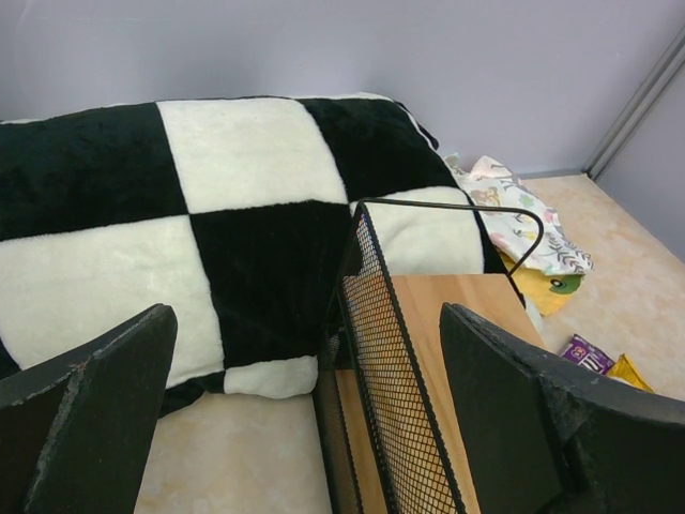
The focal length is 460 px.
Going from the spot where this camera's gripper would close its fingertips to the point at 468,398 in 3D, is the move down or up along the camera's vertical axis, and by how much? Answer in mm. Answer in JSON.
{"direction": "down", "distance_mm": 19}

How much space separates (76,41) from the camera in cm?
47.1

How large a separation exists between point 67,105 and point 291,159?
0.977 ft

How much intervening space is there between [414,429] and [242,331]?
0.586 ft

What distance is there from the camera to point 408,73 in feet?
2.167

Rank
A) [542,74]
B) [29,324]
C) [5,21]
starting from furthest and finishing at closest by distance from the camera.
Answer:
[542,74]
[5,21]
[29,324]

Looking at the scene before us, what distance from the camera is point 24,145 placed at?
14.22 inches

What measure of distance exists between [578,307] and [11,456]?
0.707m

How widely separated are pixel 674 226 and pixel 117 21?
927 mm

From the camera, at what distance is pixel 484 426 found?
116 mm

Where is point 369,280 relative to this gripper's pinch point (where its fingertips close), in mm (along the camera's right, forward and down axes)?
(29, 165, -4)

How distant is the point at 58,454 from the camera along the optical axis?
7.5cm

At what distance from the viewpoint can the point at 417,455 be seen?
0.256 m

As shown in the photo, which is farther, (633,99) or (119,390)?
(633,99)

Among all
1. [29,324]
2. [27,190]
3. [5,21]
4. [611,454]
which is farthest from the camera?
[5,21]

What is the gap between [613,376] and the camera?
55.6 cm

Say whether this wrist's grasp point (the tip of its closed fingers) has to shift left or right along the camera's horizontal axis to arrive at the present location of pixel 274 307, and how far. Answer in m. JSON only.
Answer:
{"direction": "left", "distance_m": 0.047}

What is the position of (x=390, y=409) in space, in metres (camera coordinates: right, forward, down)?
(0.029, 0.289, 0.095)

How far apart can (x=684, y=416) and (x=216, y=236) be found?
342 millimetres

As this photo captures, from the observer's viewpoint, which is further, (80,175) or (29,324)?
(80,175)

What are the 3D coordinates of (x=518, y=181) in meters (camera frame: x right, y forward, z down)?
(0.296, 0.804, -0.127)

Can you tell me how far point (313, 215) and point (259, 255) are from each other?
0.063m

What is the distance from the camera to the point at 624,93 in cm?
85.0

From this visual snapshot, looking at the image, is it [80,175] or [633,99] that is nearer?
[80,175]

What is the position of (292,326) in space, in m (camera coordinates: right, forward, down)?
(-0.045, 0.409, 0.061)

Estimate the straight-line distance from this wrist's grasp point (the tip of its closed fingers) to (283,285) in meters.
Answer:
0.249

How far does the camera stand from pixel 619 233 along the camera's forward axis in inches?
31.90
